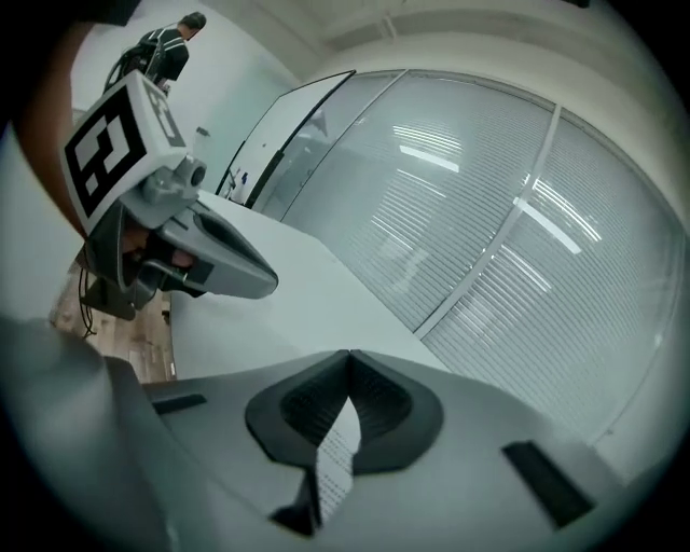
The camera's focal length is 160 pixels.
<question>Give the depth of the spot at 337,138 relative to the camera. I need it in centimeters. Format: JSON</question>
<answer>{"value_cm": 90.7}</answer>
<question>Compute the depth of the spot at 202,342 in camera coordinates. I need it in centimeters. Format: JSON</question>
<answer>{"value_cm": 11.6}</answer>
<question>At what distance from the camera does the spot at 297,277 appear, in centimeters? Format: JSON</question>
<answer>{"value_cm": 34.6}</answer>
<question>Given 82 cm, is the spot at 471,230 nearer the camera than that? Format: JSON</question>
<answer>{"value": true}</answer>
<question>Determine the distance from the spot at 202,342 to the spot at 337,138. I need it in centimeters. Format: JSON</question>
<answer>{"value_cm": 123.8}</answer>
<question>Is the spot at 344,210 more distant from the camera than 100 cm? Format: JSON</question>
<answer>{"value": false}</answer>
